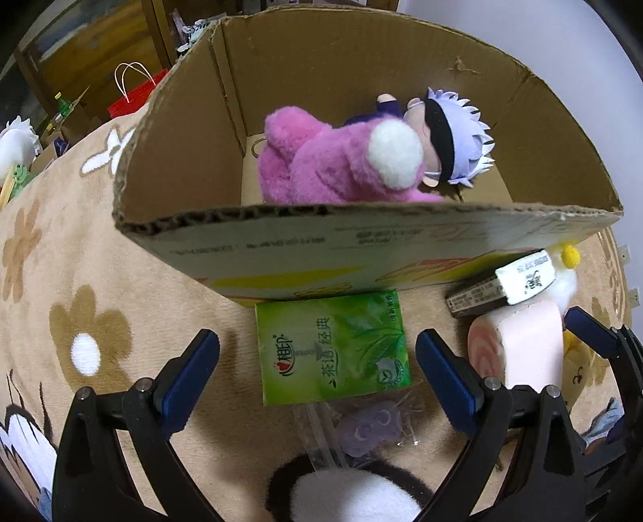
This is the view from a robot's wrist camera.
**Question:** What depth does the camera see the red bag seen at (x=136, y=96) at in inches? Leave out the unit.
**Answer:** 16.7

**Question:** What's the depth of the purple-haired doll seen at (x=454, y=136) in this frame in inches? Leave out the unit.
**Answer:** 5.2

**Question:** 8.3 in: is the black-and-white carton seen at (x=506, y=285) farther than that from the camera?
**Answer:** no

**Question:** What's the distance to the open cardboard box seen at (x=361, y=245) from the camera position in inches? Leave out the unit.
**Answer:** 2.3

